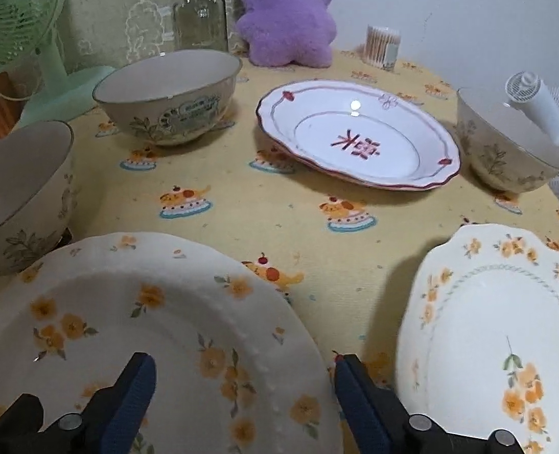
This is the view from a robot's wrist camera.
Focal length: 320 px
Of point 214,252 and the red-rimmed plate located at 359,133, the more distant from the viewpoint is the red-rimmed plate located at 359,133.
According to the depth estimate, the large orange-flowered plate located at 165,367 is 5.2 inches from the camera.
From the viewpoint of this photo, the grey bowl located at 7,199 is 6.8 inches away.
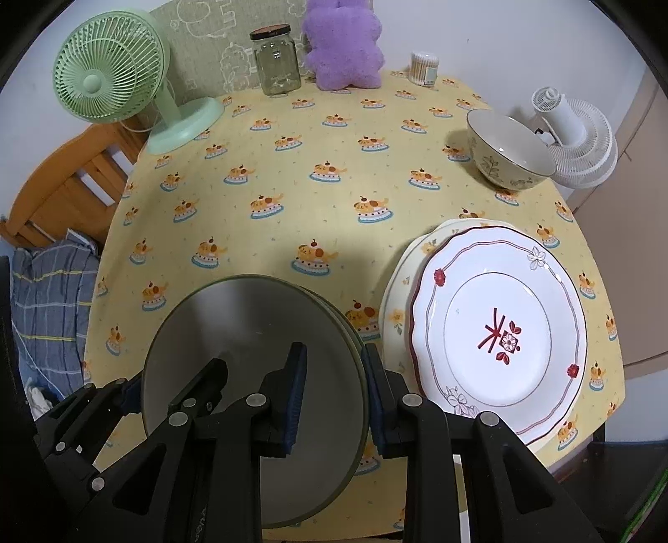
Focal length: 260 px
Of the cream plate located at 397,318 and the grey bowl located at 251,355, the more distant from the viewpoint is the cream plate.
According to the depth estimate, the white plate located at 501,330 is 7.0 inches from the camera.
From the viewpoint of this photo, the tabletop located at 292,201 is 10.6 inches away.
